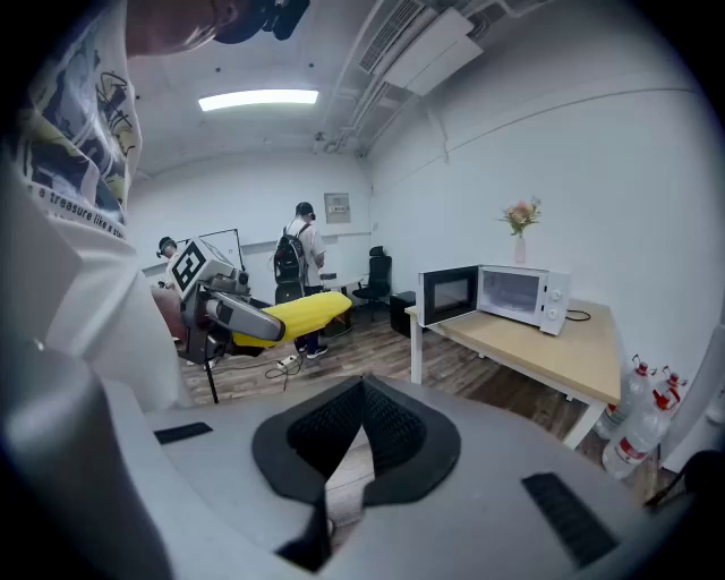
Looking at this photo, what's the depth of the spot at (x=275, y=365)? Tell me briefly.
The range from the camera to the spot at (x=275, y=365) is 163.7 cm.
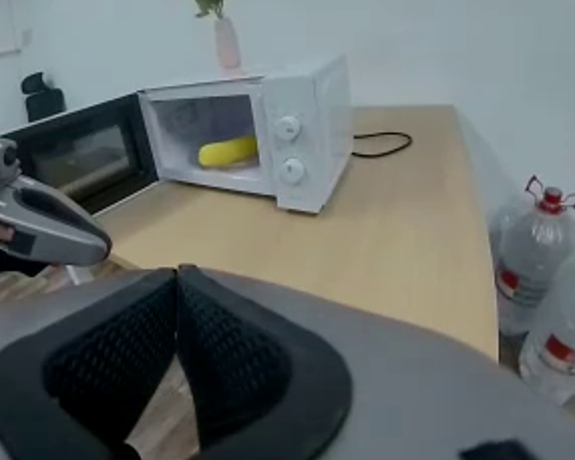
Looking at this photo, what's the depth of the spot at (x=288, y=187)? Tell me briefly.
The range from the camera to the spot at (x=288, y=187) is 55.7 cm.
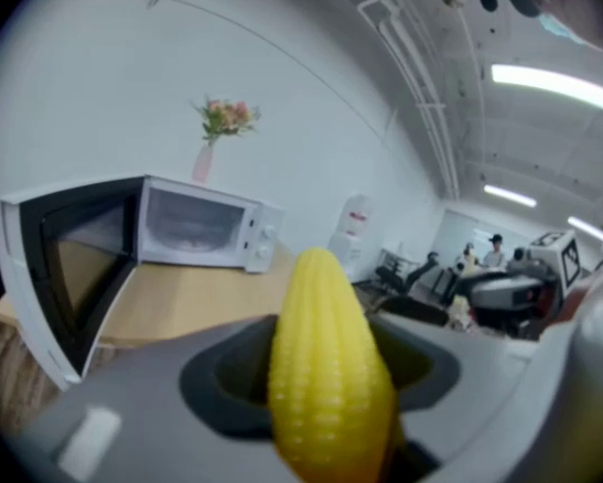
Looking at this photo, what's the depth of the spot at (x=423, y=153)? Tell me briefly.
The range from the camera to the spot at (x=423, y=153) is 252.7 cm.
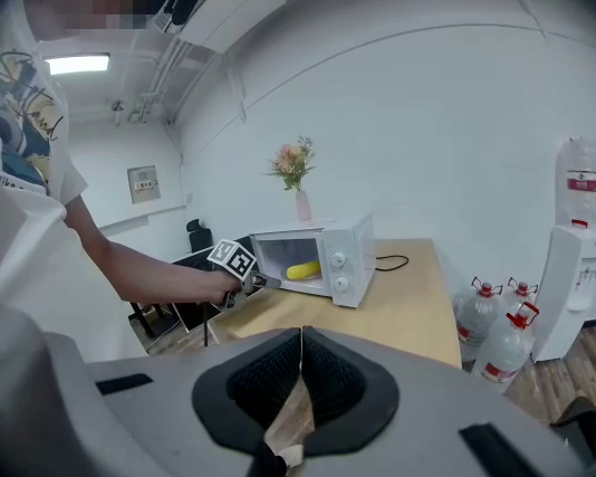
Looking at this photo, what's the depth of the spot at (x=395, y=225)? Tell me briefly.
The range from the camera to the spot at (x=395, y=225) is 96.8 cm.
